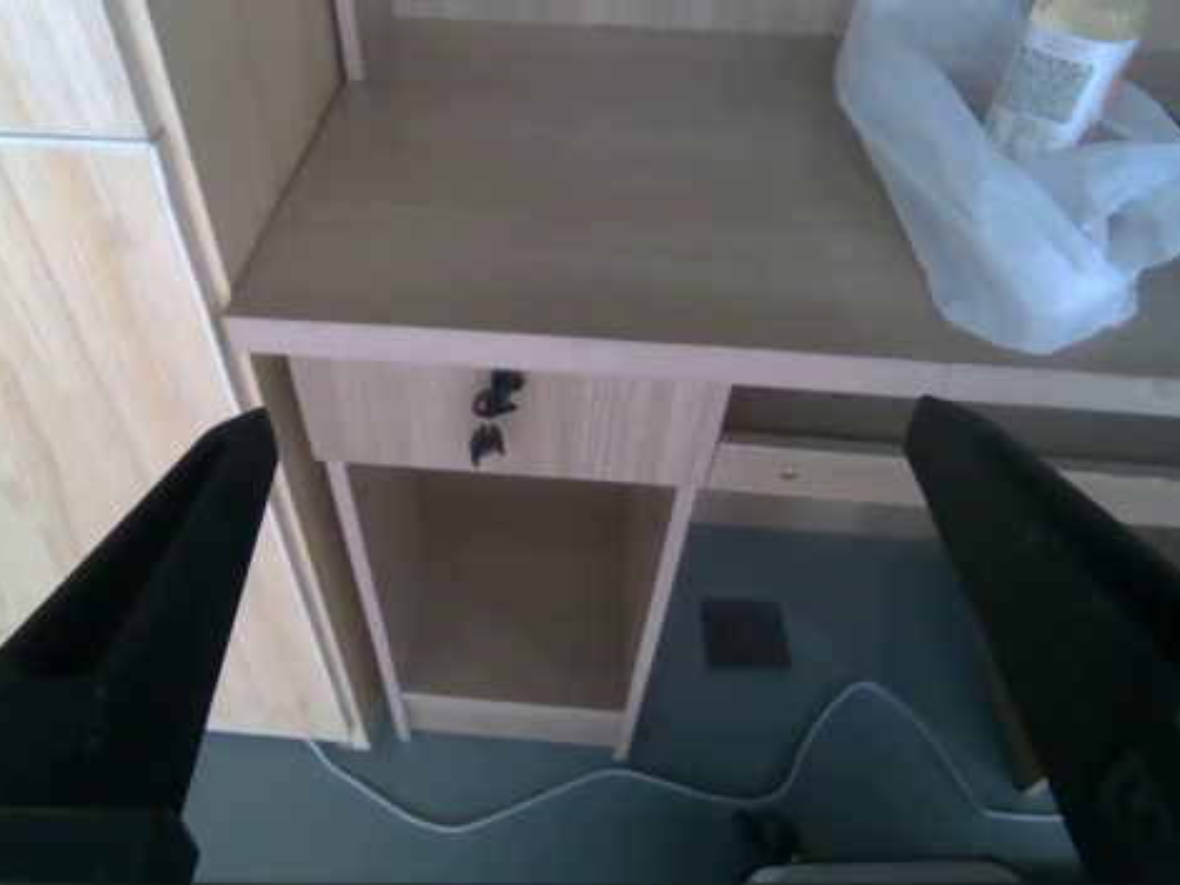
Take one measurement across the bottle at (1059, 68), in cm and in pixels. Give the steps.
Actual size ≈ 5.9 cm
Opposite edges: (1016, 50), (1105, 89)
Size in the image = √((1105 - 1016)² + (89 - 50)²) = 97 px
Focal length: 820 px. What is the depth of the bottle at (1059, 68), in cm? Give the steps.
Distance = focal length × actual size / size in the image = 820 × 5.9 / 97 = 49.9 cm
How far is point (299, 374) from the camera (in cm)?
55.0
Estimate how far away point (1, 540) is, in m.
0.71
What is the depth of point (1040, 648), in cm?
9.7
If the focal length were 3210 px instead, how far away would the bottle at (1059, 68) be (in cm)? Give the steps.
Distance = focal length × actual size / size in the image = 3210 × 5.9 / 97 = 195.2 cm
